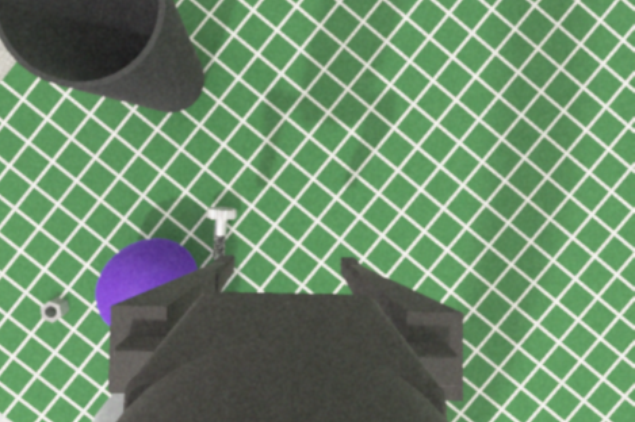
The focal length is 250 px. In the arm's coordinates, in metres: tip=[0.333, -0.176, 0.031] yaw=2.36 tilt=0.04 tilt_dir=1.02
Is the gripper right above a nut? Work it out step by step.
Nut: pixel (50, 310)
Spot straight below the gripper: (287, 236)
Offset right in the image ≈ -0.206 m
Offset up in the image ≈ -0.068 m
Image right, in the arm's axes = (cos(yaw), sin(yaw)) = (cos(2.36), sin(2.36)) = (-0.710, 0.704)
Image up, in the arm's axes = (-sin(yaw), cos(yaw)) = (-0.704, -0.710)
Move = offset right · image right + offset up · image up = -0.206 · (-0.710, 0.704) + (-0.068) · (-0.704, -0.710) = (0.194, -0.097) m
Target = tip + move = (0.333, -0.176) + (0.194, -0.097) = (0.527, -0.273) m
Length of the move = √(0.194² + (-0.097)²) = 0.217 m
Lined up (within 0.02 m)? 0.217 ≥ 0.02, so no
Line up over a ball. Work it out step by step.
Ball: pixel (140, 271)
Spot straight below the gripper: (287, 236)
Offset right in the image ≈ -0.095 m
Offset up in the image ≈ -0.010 m
Image right, in the arm's axes = (cos(yaw), sin(yaw)) = (cos(2.36), sin(2.36)) = (-0.710, 0.704)
Image up, in the arm's axes = (-sin(yaw), cos(yaw)) = (-0.704, -0.710)
Move = offset right · image right + offset up · image up = -0.095 · (-0.710, 0.704) + (-0.010) · (-0.704, -0.710) = (0.074, -0.060) m
Target = tip + move = (0.333, -0.176) + (0.074, -0.060) = (0.407, -0.236) m
Length of the move = √(0.074² + (-0.060)²) = 0.095 m
Lined up to begin with (within 0.02 m)? 0.095 ≥ 0.02, so no
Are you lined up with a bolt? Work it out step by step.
Bolt: pixel (220, 226)
Spot straight below the gripper: (287, 236)
Offset right in the image ≈ -0.055 m
Offset up in the image ≈ 0.012 m
Image right, in the arm's axes = (cos(yaw), sin(yaw)) = (cos(2.36), sin(2.36)) = (-0.710, 0.704)
Image up, in the arm's axes = (-sin(yaw), cos(yaw)) = (-0.704, -0.710)
Move = offset right · image right + offset up · image up = -0.055 · (-0.710, 0.704) + 0.012 · (-0.704, -0.710) = (0.031, -0.047) m
Target = tip + move = (0.333, -0.176) + (0.031, -0.047) = (0.364, -0.223) m
Length of the move = √(0.031² + (-0.047)²) = 0.056 m
Lined up (within 0.02 m)? 0.056 ≥ 0.02, so no
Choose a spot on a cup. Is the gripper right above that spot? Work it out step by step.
Cup: pixel (94, 15)
Spot straight below the gripper: (287, 236)
Offset right in the image ≈ -0.130 m
Offset up in the image ≈ 0.157 m
Image right, in the arm's axes = (cos(yaw), sin(yaw)) = (cos(2.36), sin(2.36)) = (-0.710, 0.704)
Image up, in the arm's axes = (-sin(yaw), cos(yaw)) = (-0.704, -0.710)
Move = offset right · image right + offset up · image up = -0.130 · (-0.710, 0.704) + 0.157 · (-0.704, -0.710) = (-0.018, -0.203) m
Target = tip + move = (0.333, -0.176) + (-0.018, -0.203) = (0.315, -0.379) m
Length of the move = √((-0.018)² + (-0.203)²) = 0.204 m
Lined up (within 0.02 m)? 0.204 ≥ 0.02, so no
